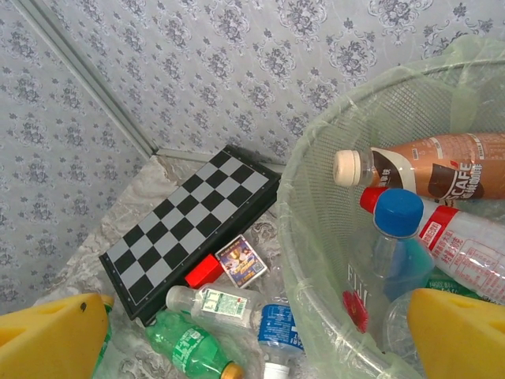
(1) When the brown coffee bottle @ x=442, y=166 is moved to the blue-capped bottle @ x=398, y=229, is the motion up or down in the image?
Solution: down
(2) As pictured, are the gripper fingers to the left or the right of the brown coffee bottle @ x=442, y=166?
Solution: left
